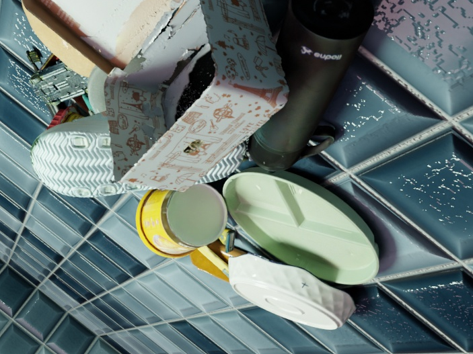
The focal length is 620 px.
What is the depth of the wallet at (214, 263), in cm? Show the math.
Opposite edges: (189, 255), (228, 275)
Actual span ≈ 7.9 cm
Span in the image = sqrt((228 - 189)^2 + (275 - 255)^2) = 44 px
Depth = focal length * actual span / span in the image = 620 * 7.9 / 44 = 111.3 cm
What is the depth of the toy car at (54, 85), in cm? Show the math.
Opposite edges: (29, 81), (87, 81)
Actual span ≈ 8.3 cm
Span in the image = 87 - 29 = 58 px
Depth = focal length * actual span / span in the image = 620 * 8.3 / 58 = 88.7 cm
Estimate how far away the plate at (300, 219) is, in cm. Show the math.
Opposite edges: (222, 186), (378, 263)
Actual span ≈ 23.6 cm
Span in the image = sqrt((378 - 222)^2 + (263 - 186)^2) = 174 px
Depth = focal length * actual span / span in the image = 620 * 23.6 / 174 = 84.1 cm
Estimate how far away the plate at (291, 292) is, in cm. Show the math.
Opposite edges: (227, 269), (352, 314)
Actual span ≈ 20.5 cm
Span in the image = sqrt((352 - 227)^2 + (314 - 269)^2) = 133 px
Depth = focal length * actual span / span in the image = 620 * 20.5 / 133 = 95.6 cm
